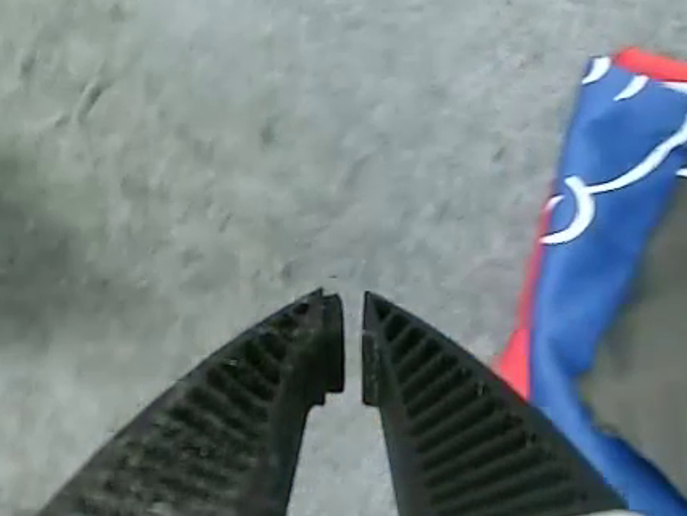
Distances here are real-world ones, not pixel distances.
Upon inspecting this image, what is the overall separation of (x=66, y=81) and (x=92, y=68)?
0.01m

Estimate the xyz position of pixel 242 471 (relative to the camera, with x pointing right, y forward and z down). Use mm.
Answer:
(-13, 94, 27)

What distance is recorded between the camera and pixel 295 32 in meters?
0.30

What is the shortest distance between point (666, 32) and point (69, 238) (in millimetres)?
262

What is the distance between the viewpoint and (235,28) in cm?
30.6

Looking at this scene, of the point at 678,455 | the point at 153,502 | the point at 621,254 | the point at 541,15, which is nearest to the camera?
the point at 153,502

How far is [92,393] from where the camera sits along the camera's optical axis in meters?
0.32

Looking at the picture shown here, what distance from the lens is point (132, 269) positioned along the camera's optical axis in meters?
0.32

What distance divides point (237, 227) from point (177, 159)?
3.8cm

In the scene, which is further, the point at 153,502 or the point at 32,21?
the point at 32,21

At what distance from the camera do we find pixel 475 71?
11.53 inches

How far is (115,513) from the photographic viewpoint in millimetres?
86

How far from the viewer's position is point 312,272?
305 mm

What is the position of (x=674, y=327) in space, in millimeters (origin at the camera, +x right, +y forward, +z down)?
(105, 227, 22)

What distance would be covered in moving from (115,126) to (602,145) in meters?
0.20

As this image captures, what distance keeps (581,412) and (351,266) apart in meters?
0.11

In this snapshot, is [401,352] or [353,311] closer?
[401,352]

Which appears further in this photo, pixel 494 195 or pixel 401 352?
pixel 494 195

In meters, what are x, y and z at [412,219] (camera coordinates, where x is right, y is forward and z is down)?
(0.028, 0.298, -0.016)

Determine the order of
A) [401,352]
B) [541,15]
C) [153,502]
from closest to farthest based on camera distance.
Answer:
[153,502]
[401,352]
[541,15]

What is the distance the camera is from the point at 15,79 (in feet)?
1.05

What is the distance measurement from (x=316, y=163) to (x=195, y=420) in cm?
21.0

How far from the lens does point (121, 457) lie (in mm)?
95
